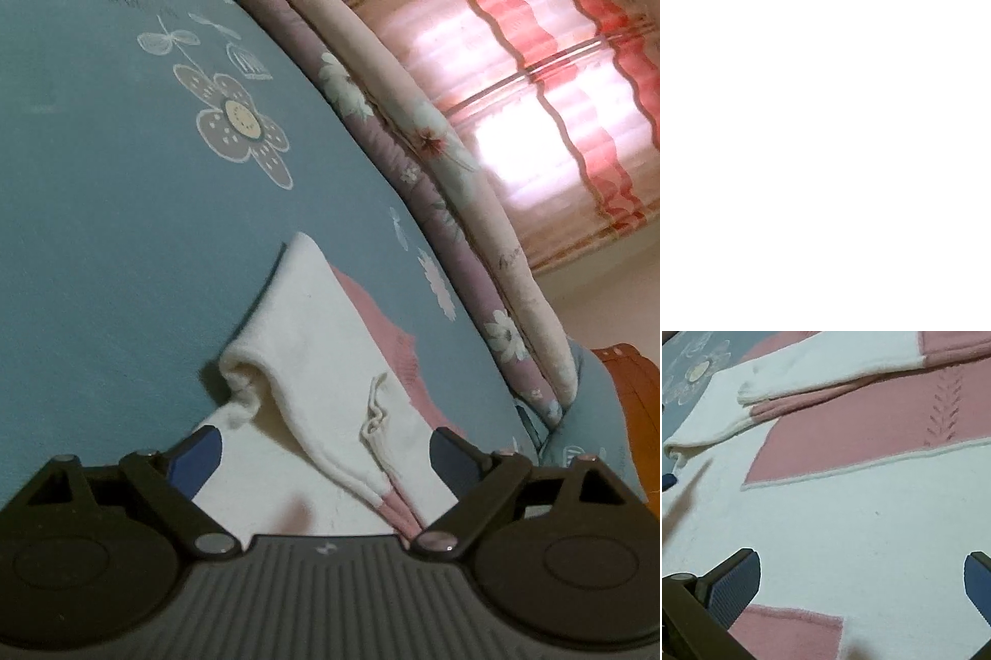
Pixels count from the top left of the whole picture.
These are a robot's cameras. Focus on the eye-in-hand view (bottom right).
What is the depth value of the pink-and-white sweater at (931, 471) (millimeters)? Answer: 227 millimetres or so.
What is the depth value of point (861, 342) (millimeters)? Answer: 352 millimetres or so.
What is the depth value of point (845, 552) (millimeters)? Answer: 231 millimetres or so.
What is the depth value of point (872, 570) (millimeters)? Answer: 212 millimetres or so.
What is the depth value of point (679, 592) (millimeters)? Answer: 92 millimetres or so.
